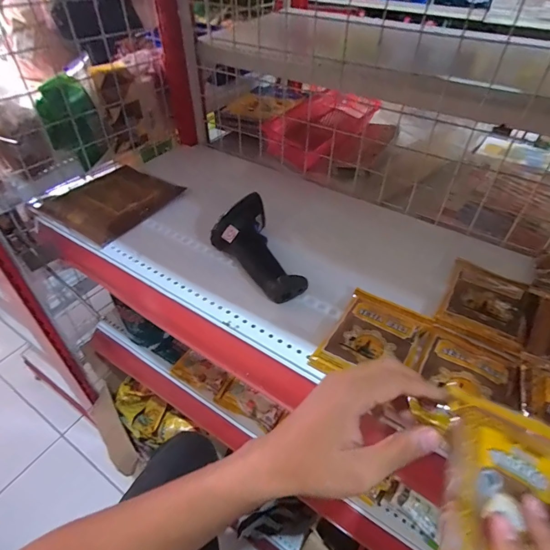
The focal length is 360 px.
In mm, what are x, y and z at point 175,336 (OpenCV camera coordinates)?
(-208, 128, 756)

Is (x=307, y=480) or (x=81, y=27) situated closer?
(x=307, y=480)

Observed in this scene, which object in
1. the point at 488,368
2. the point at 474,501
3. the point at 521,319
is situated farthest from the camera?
the point at 521,319

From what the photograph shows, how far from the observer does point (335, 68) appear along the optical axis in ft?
1.718

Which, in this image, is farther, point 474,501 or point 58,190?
point 58,190

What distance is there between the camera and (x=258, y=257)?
468mm

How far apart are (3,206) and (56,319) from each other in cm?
25.9

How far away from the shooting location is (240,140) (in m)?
0.730

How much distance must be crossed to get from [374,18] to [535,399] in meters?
1.733

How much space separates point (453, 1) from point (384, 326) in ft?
5.266

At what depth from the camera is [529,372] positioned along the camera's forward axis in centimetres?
35.1

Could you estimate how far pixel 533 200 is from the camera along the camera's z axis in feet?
2.153

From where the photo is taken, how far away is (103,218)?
54.7 cm

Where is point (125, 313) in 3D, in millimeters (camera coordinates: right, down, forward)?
(-283, 74, 681)

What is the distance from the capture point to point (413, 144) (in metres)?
0.780

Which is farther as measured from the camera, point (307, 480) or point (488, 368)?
point (488, 368)

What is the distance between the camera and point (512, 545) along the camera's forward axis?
7.83 inches

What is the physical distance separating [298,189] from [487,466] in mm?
566

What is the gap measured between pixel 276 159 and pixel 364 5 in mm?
1289

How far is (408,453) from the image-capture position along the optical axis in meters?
0.240

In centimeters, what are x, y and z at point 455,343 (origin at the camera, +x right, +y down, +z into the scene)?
(20.0, 7.5, 39.9)

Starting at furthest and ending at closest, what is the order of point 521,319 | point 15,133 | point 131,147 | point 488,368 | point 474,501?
point 131,147
point 15,133
point 521,319
point 488,368
point 474,501

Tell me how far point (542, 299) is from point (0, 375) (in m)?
1.537
